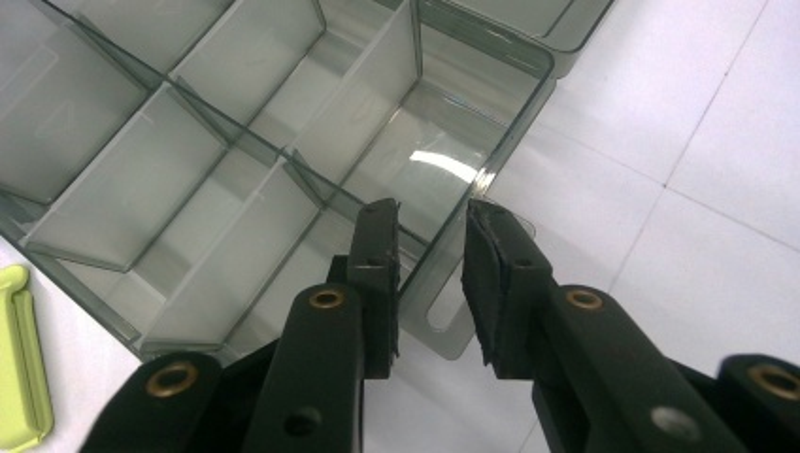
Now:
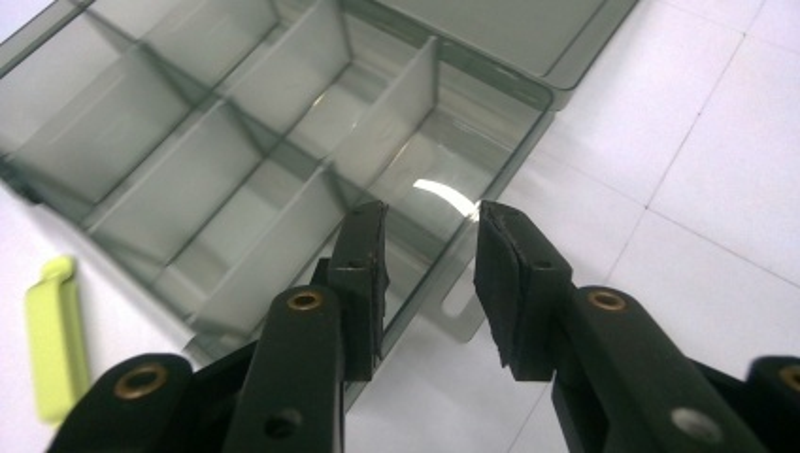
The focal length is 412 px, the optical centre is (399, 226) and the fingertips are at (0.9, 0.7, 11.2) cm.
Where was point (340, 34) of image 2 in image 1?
[309, 0]
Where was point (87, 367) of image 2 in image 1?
[47, 387]
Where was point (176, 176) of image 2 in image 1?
[123, 172]
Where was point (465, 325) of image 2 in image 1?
[450, 345]
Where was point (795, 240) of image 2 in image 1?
out of view
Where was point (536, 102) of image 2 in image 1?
[534, 69]
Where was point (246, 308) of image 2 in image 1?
[210, 319]
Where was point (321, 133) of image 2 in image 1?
[292, 114]
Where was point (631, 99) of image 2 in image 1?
[646, 59]
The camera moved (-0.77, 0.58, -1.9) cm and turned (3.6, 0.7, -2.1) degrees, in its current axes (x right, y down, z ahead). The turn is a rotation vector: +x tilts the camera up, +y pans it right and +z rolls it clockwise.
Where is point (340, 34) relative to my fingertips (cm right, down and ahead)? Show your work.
In image 1: (309, 0)
Lens distortion: small
Corrected for the turn = (309, 0) rotated by (-3.6, -0.7, 2.1) degrees = (314, 29)
Disparity in x = 314 - 340 = -26 px
Pixels from centre = 314 - 399 = -85 px
Depth = (focal length * move right - pixels from centre * move ahead) / disparity = (412 * (-0.77) - (-85) * (-1.9)) / (-26) = (-317.24 - 161.5) / (-26) = -478.74 / (-26) = 18.4 cm
Right of the camera = (x - centre x) * depth / focal length = (340 - 399) * 18.4 / 412 = -2.6 cm
Down from the camera = (y - centre y) * depth / focal length = (34 - 226) * 18.4 / 412 = -8.6 cm
From the fingertips = (right, down, depth) - fingertips = (-2.6, -8.6, 18.4) - (0.9, 0.7, 11.2) = (-3.5, -9.3, 7.2) cm
Would closing now pinch that exact spot? no
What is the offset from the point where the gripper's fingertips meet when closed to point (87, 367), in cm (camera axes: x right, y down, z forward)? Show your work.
In image 1: (47, 387)
Lens distortion: small
Corrected for the turn = (47, 387) rotated by (-3.6, -0.7, 2.1) degrees = (22, 406)
Disparity in x = 22 - 87 = -65 px
Pixels from centre = 22 - 399 = -377 px
Depth = (focal length * move right - pixels from centre * move ahead) / disparity = (412 * (-0.77) - (-377) * (-1.9)) / (-65) = (-317.24 - 716.3) / (-65) = -1033.54 / (-65) = 15.9 cm
Right of the camera ≈ -12.2 cm
Down from the camera ≈ 5.5 cm
From the fingertips = (right, down, depth) - fingertips = (-12.2, 5.5, 15.9) - (0.9, 0.7, 11.2) = (-13.1, 4.8, 4.7) cm
Would closing now pinch that exact spot? no
